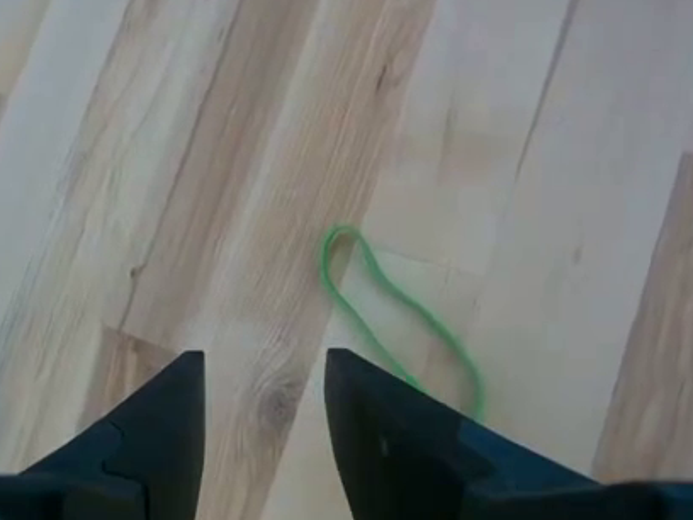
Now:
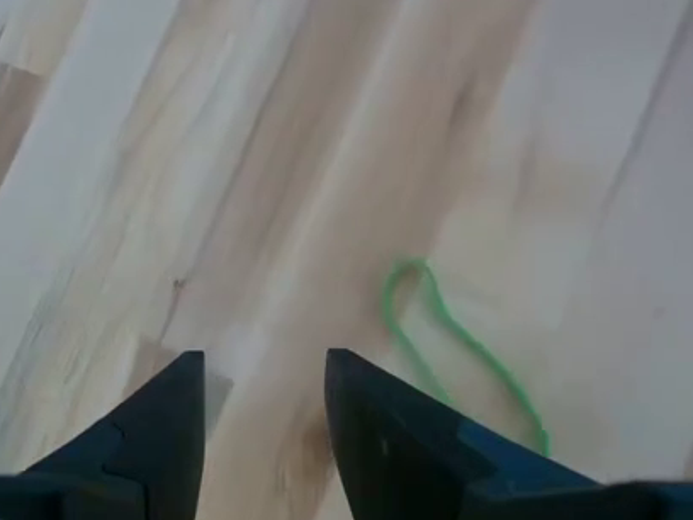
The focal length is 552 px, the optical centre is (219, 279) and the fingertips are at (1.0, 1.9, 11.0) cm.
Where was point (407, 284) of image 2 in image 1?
[342, 251]
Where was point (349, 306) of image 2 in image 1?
[292, 277]
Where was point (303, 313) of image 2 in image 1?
[250, 288]
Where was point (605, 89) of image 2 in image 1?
[513, 50]
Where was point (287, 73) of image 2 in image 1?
[224, 69]
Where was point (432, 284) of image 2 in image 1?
[365, 248]
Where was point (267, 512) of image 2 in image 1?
[230, 477]
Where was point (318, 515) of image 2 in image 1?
[275, 478]
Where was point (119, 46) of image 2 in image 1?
[70, 61]
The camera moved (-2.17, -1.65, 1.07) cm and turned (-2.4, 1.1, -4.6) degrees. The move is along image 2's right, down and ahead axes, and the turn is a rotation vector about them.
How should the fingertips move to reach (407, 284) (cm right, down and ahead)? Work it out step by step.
In image 1: (342, 251)
Lens distortion: small
With the camera's turn undone = (342, 251) rotated by (2.4, -1.1, 4.6) degrees = (334, 237)
Shift in x = 334 − 407 = -73 px
Pixels from centre = 334 − 219 = 115 px
Depth = (focal length × move right − pixels from centre × move ahead) ÷ shift = (552 × (-2.17) − 115 × 1.07) ÷ (-73) = (-1197.84 − 123.05) ÷ (-73) = -1320.89 ÷ (-73) = 18.1 cm
Right of the camera = (x − centre x) × depth ÷ focal length = (407 − 219) × 18.1 ÷ 552 = 6.2 cm
Down from the camera = (y − centre y) × depth ÷ focal length = (284 − 279) × 18.1 ÷ 552 = 0.2 cm
Offset = (right, down, depth) − fingertips = (6.2, 0.2, 18.1) − (1.0, 1.9, 11.0) = (5.2, -1.7, 7.1) cm
Between the fingers? no
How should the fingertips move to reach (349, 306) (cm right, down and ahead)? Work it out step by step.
In image 1: (292, 277)
Lens distortion: small
With the camera's turn undone = (292, 277) rotated by (2.4, -1.1, 4.6) degrees = (282, 259)
Shift in x = 282 − 349 = -67 px
Pixels from centre = 282 − 219 = 63 px
Depth = (focal length × move right − pixels from centre × move ahead) ÷ shift = (552 × (-2.17) − 63 × 1.07) ÷ (-67) = (-1197.84 − 67.41) ÷ (-67) = -1265.25 ÷ (-67) = 18.9 cm
Right of the camera = (x − centre x) × depth ÷ focal length = (349 − 219) × 18.9 ÷ 552 = 4.5 cm
Down from the camera = (y − centre y) × depth ÷ focal length = (306 − 279) × 18.9 ÷ 552 = 0.9 cm
Offset = (right, down, depth) − fingertips = (4.5, 0.9, 18.9) − (1.0, 1.9, 11.0) = (3.5, -1.0, 7.9) cm
Between the fingers? no
